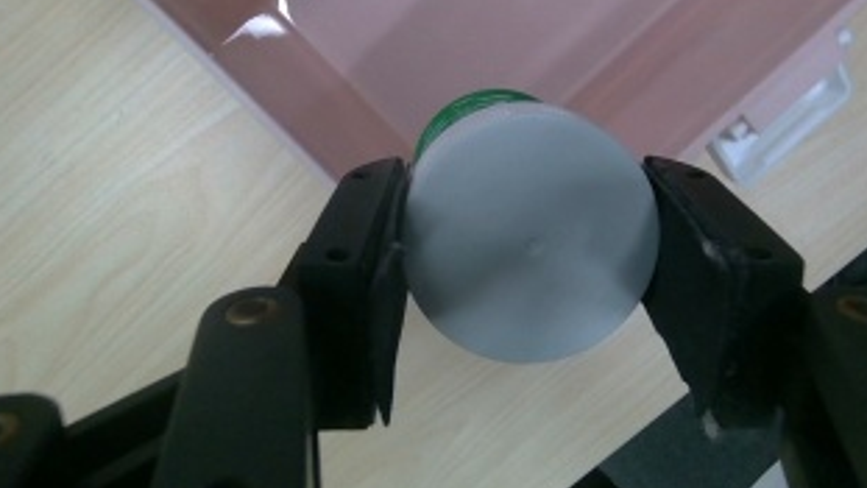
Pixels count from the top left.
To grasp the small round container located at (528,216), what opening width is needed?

about 3.9 centimeters

